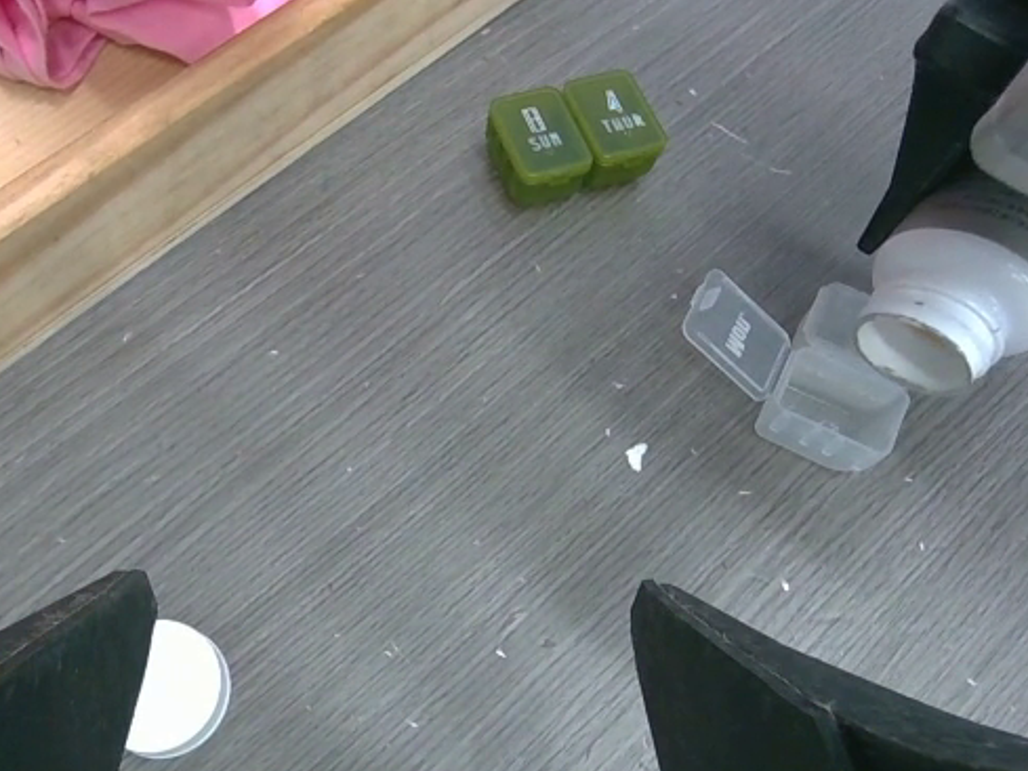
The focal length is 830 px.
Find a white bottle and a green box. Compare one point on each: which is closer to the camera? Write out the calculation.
White bottle: at (974, 276), depth ≈ 21.6 cm
Green box: at (539, 150), depth ≈ 29.6 cm
Comparison: 21.6 < 29.6
Closer to the camera: white bottle
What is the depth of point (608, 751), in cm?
24.4
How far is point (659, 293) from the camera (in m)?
0.303
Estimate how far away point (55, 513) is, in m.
0.270
